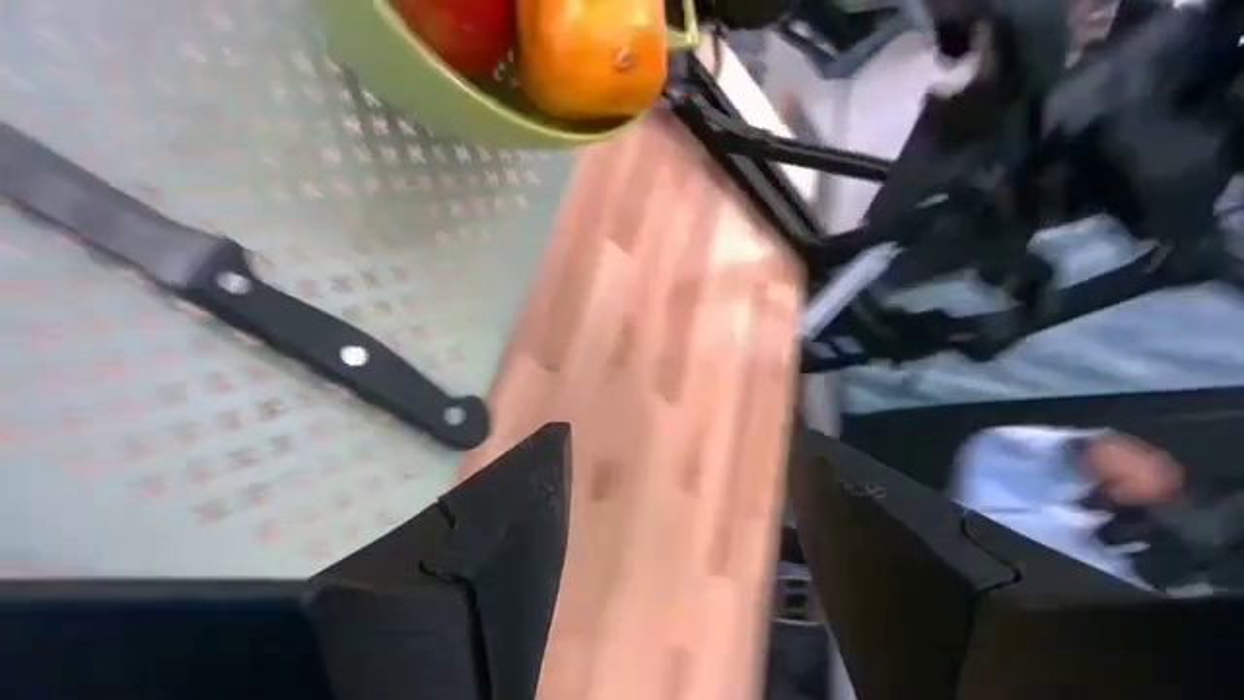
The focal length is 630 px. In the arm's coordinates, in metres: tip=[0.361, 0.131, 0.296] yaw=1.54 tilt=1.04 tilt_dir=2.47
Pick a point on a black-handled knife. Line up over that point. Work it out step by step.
Black-handled knife: at (187, 259)
Going straight down, the gripper lands at: (354, 538)
Offset right in the picture ≈ -0.064 m
Offset up in the picture ≈ 0.070 m
Picture right, in the arm's axes = (cos(yaw), sin(yaw)) = (cos(1.54), sin(1.54)) = (0.031, 1.000)
Picture up, in the arm's axes = (-sin(yaw), cos(yaw)) = (-1.000, 0.031)
Move = offset right · picture right + offset up · picture up = -0.064 · (0.031, 1.000) + 0.070 · (-1.000, 0.031) = (-0.072, -0.062) m
Target = tip + move = (0.361, 0.131) + (-0.072, -0.062) = (0.289, 0.069) m
Distance to move = √((-0.072)² + (-0.062)²) = 0.095 m
Lined up before the move (within 0.02 m)? 0.095 ≥ 0.02, so no
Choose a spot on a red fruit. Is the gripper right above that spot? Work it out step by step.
Red fruit: at (477, 47)
Going straight down, the gripper lands at: (354, 538)
Offset right in the picture ≈ -0.016 m (as if seen from straight overhead; perspective puts the point's pixel right of the landing spot)
Offset up in the picture ≈ 0.141 m
Picture right, in the arm's axes = (cos(yaw), sin(yaw)) = (cos(1.54), sin(1.54)) = (0.031, 1.000)
Picture up, in the arm's axes = (-sin(yaw), cos(yaw)) = (-1.000, 0.031)
Move = offset right · picture right + offset up · picture up = -0.016 · (0.031, 1.000) + 0.141 · (-1.000, 0.031) = (-0.141, -0.012) m
Target = tip + move = (0.361, 0.131) + (-0.141, -0.012) = (0.220, 0.119) m
Distance to move = √((-0.141)² + (-0.012)²) = 0.142 m
Lined up (within 0.02 m)? 0.142 ≥ 0.02, so no
